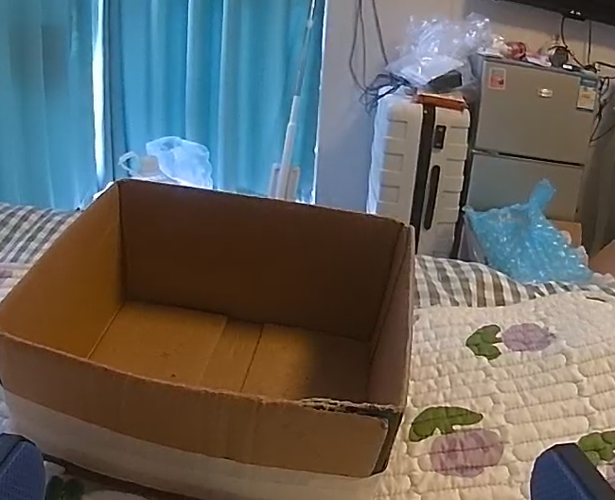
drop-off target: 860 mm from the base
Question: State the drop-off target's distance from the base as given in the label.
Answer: 860 mm

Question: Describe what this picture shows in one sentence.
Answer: An empty open cardboard box sits on a bed with a quilted floral cover, with blue curtains, a white suitcase and a small grey fridge behind it.

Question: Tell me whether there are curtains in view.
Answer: Yes, there are curtains.

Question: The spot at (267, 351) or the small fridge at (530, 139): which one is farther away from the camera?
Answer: The small fridge at (530, 139)

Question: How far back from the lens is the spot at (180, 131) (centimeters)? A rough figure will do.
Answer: 235 cm

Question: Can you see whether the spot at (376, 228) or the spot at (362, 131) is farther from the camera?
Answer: The spot at (362, 131)

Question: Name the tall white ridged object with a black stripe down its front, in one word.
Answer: Suitcase

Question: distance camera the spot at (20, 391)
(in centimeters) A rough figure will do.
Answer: 28 cm

